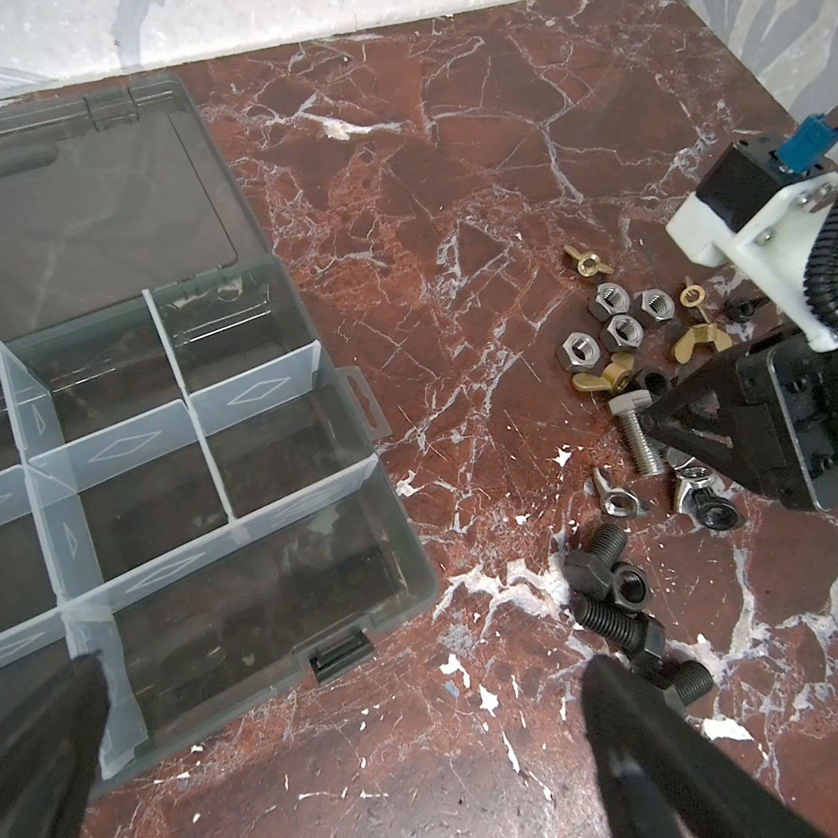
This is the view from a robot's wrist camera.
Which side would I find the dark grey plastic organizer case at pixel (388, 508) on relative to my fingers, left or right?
Right

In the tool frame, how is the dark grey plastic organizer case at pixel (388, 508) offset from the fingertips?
Right: 2.3 centimeters, then down: 5.9 centimeters, then forward: 13.3 centimeters

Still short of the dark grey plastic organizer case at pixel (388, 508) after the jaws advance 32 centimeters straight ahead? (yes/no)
No

